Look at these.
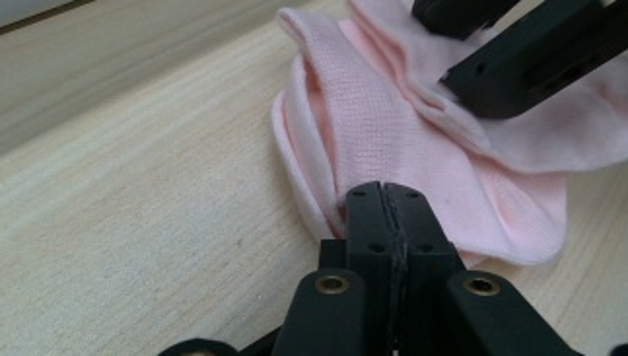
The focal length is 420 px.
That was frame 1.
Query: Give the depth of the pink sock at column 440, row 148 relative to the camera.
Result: 110 millimeters
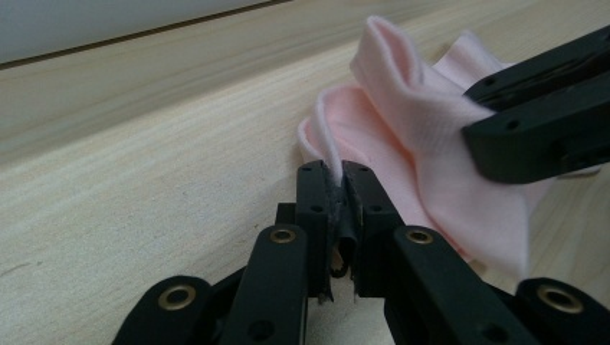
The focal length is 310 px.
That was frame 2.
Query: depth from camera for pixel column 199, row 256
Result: 97 millimeters
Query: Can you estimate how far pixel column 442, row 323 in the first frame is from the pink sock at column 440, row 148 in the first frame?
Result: 56 millimeters
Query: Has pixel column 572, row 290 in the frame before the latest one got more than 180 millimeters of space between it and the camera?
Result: no
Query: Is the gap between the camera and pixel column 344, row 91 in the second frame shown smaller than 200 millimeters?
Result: yes
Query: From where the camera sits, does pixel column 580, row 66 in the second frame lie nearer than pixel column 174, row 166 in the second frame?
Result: yes
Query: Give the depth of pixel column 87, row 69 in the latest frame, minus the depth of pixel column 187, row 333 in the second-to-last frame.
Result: 27 millimeters
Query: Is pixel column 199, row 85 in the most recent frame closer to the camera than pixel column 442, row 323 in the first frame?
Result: no
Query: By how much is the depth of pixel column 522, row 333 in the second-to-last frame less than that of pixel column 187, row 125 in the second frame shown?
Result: 69 millimeters
